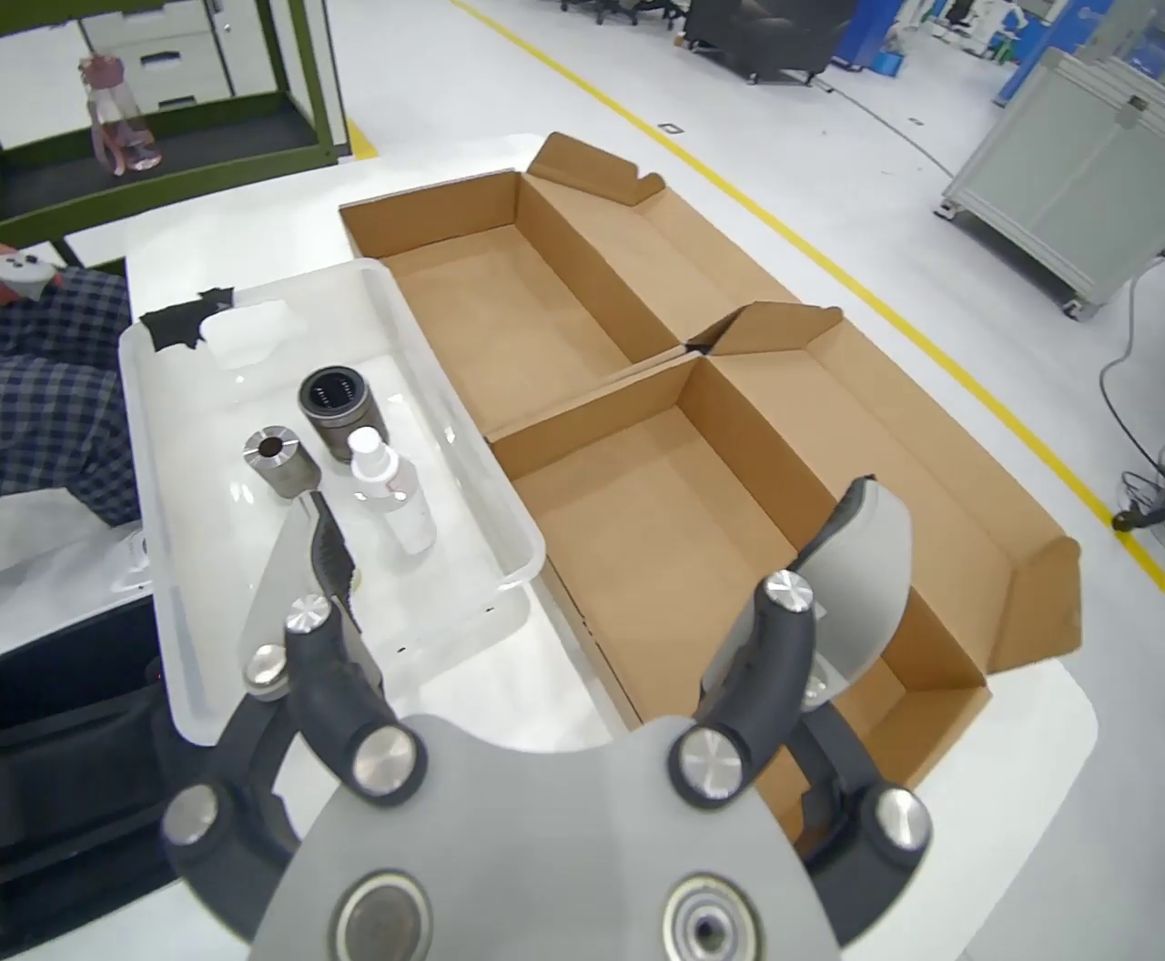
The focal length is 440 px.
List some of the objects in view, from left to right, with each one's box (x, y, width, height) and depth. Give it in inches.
1. white drawer cabinet: [112, 33, 119, 79]; 50.1 in
2. clear plastic bin: [120, 259, 425, 485]; 13.1 in
3. silver metal cylinder: [243, 425, 78, 74]; 13.1 in
4. silver metal cylinder: [298, 366, 92, 97]; 14.0 in
5. brown cardboard box: [340, 134, 455, 299]; 20.2 in
6. white plastic bottle: [348, 427, 89, 128]; 9.8 in
7. brown cardboard box: [491, 303, 589, 481]; 15.3 in

